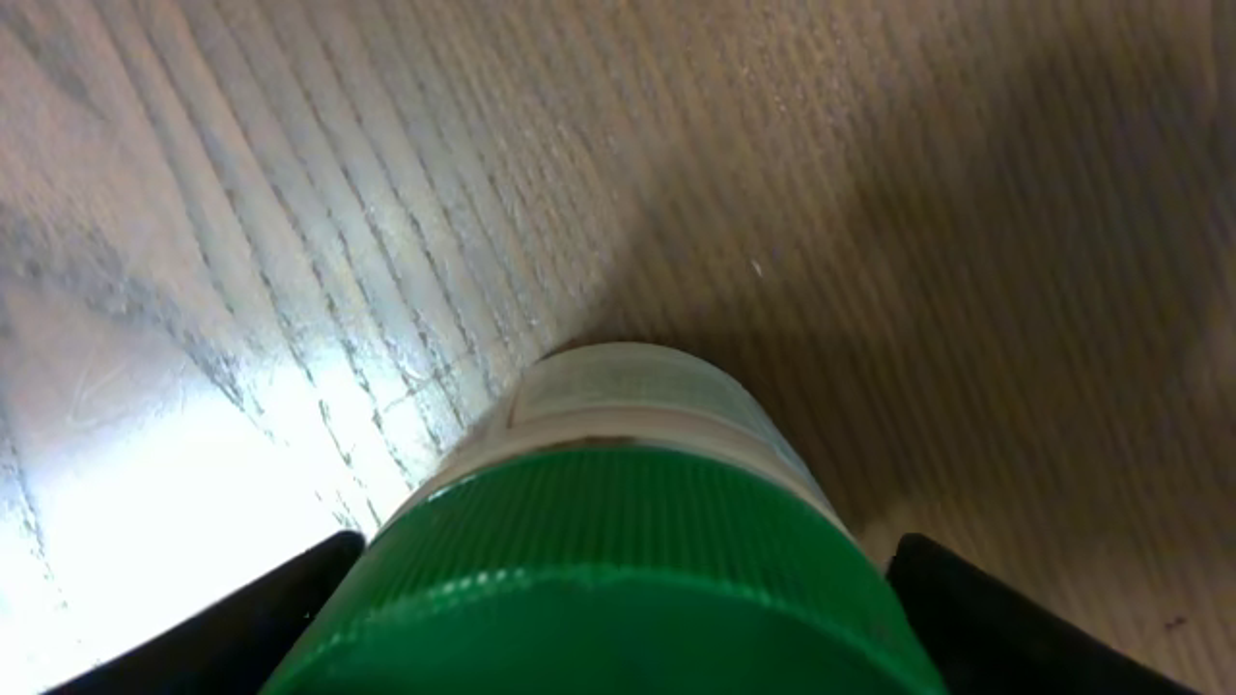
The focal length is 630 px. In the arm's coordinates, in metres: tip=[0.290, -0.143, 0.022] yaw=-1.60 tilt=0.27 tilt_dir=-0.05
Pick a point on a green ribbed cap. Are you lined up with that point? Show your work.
Green ribbed cap: pixel (618, 582)
Spot straight below the gripper: (617, 481)
Offset right in the picture ≈ 0.000 m
Offset up in the picture ≈ 0.021 m (measured in the arm's xy plane; from this camera angle, the point appears below the landing spot)
Picture right, in the arm's axes = (cos(yaw), sin(yaw)) = (cos(-1.60), sin(-1.60)) = (-0.029, -1.000)
Picture up, in the arm's axes = (-sin(yaw), cos(yaw)) = (1.000, -0.029)
Move = offset right * picture right + offset up * picture up = 0.000 * (-0.029, -1.000) + 0.021 * (1.000, -0.029) = (0.021, -0.001) m
Target = tip + move = (0.290, -0.143) + (0.021, -0.001) = (0.311, -0.144) m
Distance to move = sqrt(0.021^2 + (-0.001)^2) = 0.021 m
Lined up (within 0.02 m)? 0.021 >= 0.02, so no
